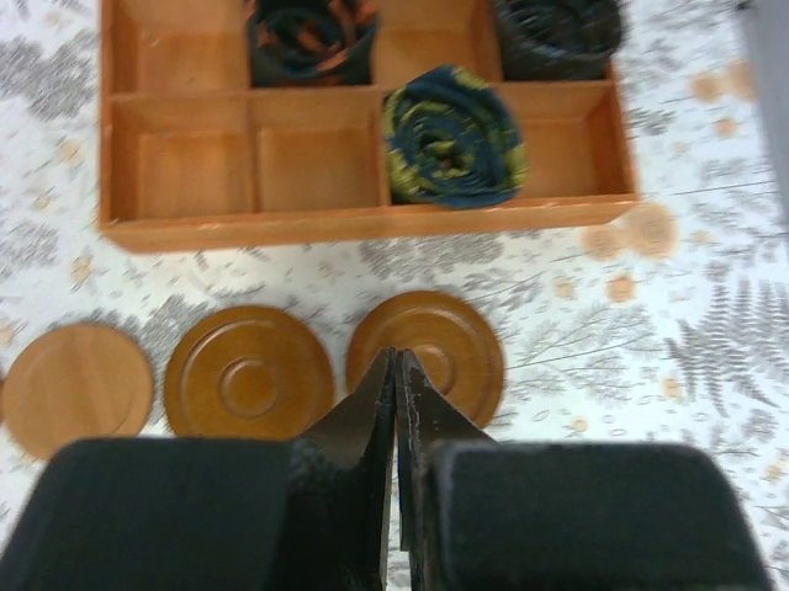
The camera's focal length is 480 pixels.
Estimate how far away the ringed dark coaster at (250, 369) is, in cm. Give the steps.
True size ≈ 10.5 cm
Edge pixels: (167, 369), (332, 375)
Apparent size = sqrt((332 - 167)^2 + (375 - 369)^2) = 165 px
Distance = focal length * true size / apparent size = 480 * 10.5 / 165 = 30.5 cm
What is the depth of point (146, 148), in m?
0.34
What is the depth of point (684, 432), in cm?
34.7
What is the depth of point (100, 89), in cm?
29.4
